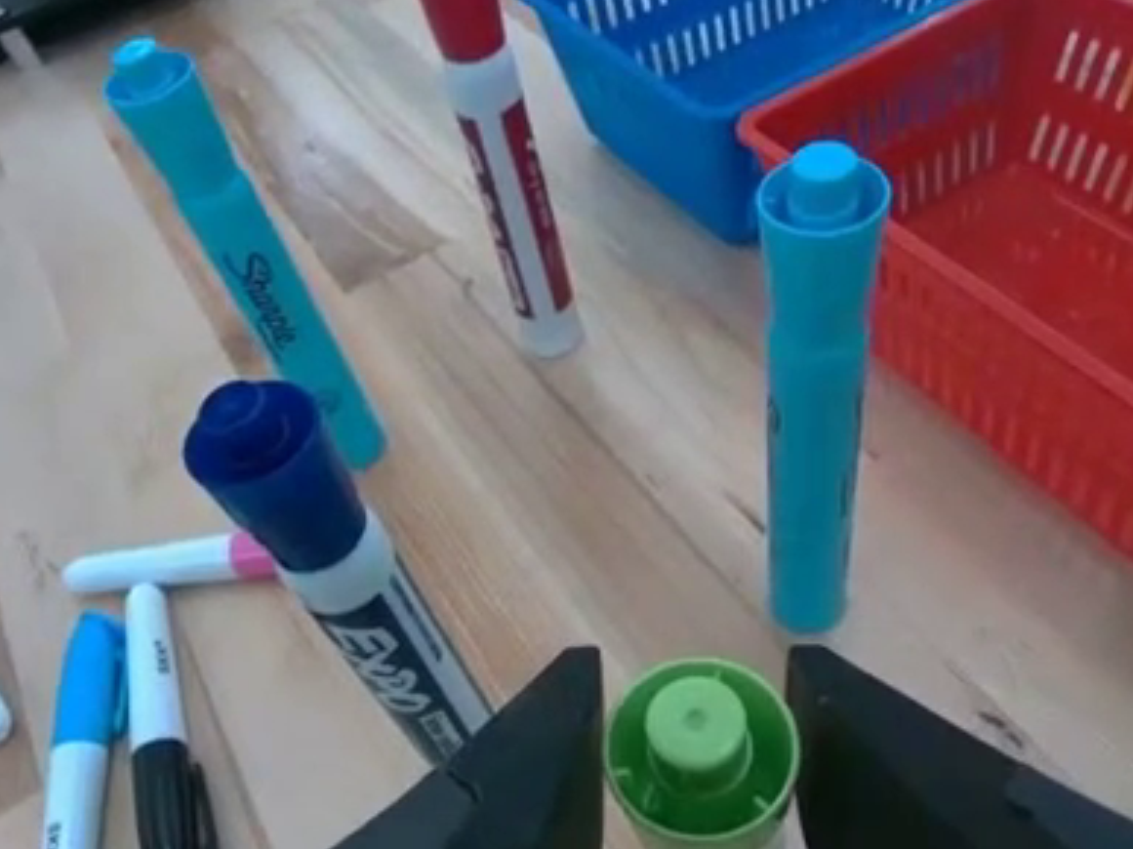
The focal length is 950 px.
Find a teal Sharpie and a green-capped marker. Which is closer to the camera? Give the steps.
Teal Sharpie: at (153, 86), depth ≈ 18.3 cm
Green-capped marker: at (701, 730), depth ≈ 8.4 cm
Depths: 8.4 < 18.3
Closer to the camera: green-capped marker
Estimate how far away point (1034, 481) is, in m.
0.233
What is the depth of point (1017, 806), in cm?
6.7
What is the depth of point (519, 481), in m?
0.261
